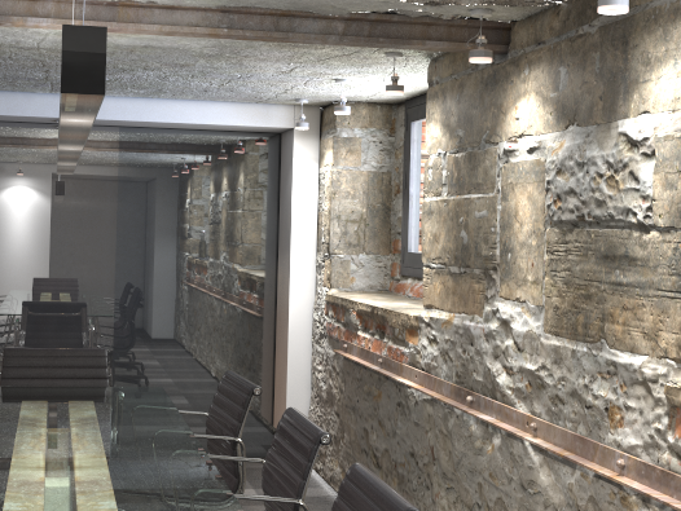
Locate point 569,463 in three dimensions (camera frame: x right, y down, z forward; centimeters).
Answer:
(68, 62, 351)

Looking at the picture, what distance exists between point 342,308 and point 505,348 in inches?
86.5

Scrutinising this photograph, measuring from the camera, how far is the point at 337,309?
6.23 m

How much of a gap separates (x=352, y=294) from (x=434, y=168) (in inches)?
67.3

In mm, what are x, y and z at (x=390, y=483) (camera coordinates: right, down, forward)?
(221, 1027, 5248)

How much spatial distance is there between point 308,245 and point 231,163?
745 millimetres

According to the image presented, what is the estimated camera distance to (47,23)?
3.64 m

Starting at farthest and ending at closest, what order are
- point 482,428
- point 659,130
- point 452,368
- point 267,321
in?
1. point 267,321
2. point 452,368
3. point 482,428
4. point 659,130

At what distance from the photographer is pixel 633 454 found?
310cm

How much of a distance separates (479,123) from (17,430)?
77.9 inches

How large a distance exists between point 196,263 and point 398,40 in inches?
131

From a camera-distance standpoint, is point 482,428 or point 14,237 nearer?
point 482,428

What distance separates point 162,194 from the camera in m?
6.92

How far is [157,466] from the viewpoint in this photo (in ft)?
11.1

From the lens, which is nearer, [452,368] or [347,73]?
[452,368]

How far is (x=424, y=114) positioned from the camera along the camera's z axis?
6.05 meters

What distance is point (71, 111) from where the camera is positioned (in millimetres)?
2129

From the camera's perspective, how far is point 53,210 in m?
6.79

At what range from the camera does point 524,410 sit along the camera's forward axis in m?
3.83

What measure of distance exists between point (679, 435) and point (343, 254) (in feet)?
12.2

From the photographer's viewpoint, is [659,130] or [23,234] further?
[23,234]

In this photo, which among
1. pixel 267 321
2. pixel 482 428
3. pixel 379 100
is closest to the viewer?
pixel 482 428

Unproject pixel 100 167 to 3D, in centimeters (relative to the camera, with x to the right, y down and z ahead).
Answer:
(-145, -53, 685)
